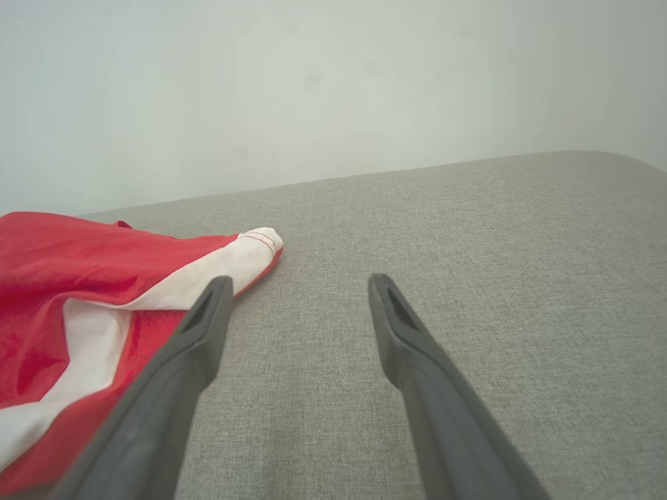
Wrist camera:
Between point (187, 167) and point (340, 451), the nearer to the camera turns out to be point (340, 451).
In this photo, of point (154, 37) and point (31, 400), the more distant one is point (154, 37).
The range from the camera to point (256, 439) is 6.3 inches.
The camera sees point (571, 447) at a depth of 5.6 inches.
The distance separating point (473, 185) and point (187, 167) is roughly 18.9 inches.
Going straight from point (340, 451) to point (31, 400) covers 6.3 inches.
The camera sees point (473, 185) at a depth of 14.4 inches.
